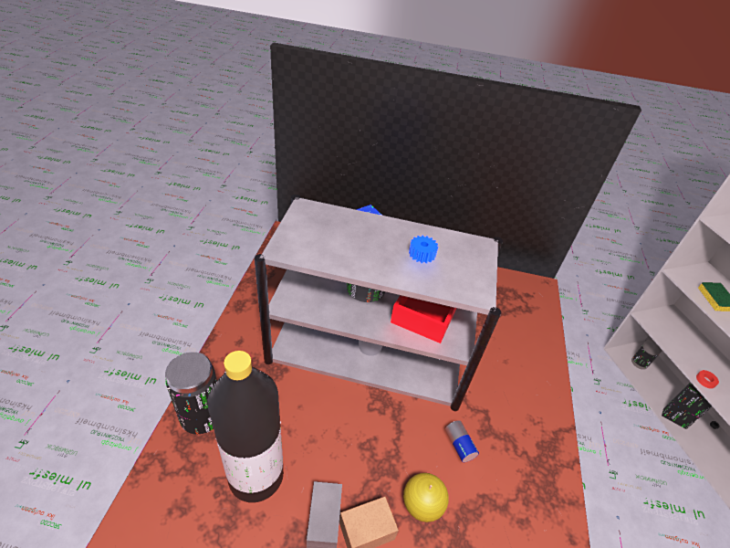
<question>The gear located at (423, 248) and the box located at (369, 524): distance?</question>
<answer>417 millimeters.</answer>
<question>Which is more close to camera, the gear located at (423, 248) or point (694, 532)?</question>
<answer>The gear located at (423, 248).</answer>
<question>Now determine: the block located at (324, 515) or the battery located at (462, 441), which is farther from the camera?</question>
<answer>The battery.</answer>
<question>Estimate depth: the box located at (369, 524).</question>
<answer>687 millimeters.</answer>
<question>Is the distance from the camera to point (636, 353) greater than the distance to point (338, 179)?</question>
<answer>Yes.</answer>
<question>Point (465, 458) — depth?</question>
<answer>799 millimeters.</answer>
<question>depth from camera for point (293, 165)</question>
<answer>1165 millimeters.</answer>
